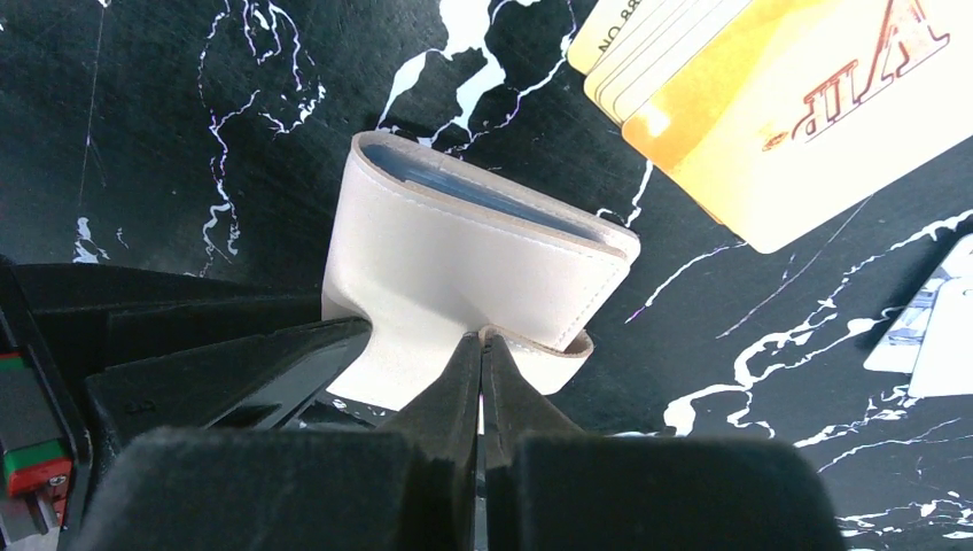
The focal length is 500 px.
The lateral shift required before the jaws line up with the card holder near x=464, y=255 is 0.004 meters left.
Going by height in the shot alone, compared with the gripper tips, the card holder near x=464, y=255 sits higher.
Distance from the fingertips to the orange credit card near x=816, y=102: 0.101 meters.
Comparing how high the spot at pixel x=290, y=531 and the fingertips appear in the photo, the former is lower.
